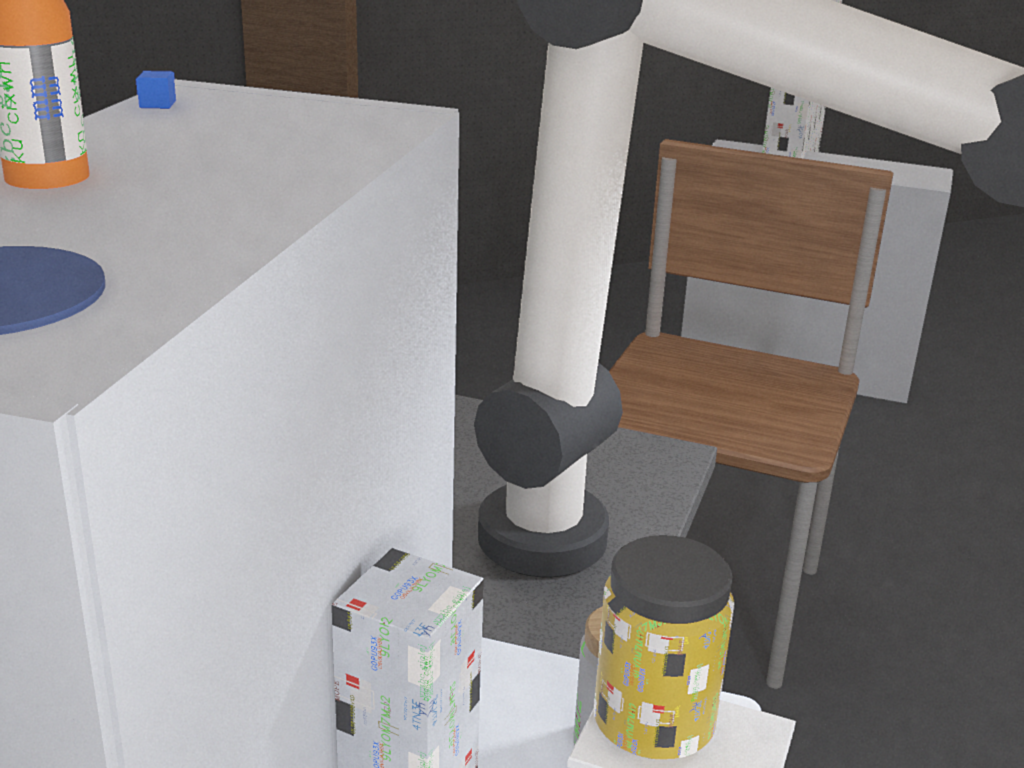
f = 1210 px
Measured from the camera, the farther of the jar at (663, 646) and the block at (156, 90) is the block.
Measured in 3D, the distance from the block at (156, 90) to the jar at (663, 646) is 518mm.
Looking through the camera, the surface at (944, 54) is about 897mm away.
